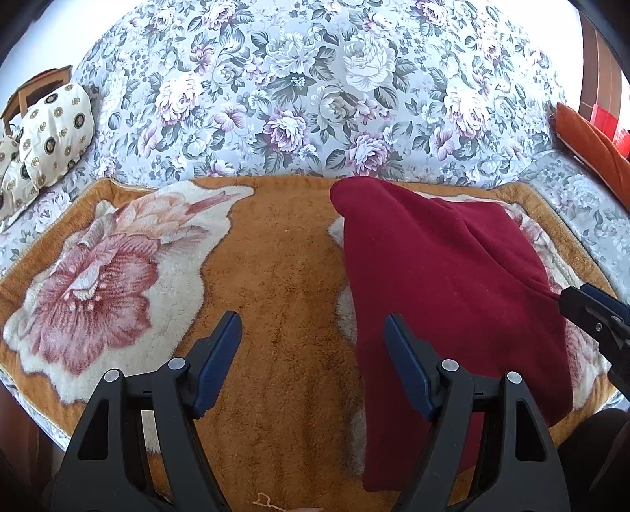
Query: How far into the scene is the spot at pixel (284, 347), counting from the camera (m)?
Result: 0.182 metres, roughly.
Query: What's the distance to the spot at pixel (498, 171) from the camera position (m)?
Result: The depth is 0.392 metres.
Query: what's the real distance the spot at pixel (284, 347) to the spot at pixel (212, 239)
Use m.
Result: Roughly 0.173 metres.
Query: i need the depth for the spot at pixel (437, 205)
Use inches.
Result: Approximately 7.6 inches.
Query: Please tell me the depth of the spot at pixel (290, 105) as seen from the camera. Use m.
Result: Approximately 0.374 metres.
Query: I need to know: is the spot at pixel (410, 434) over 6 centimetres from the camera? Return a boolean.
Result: true
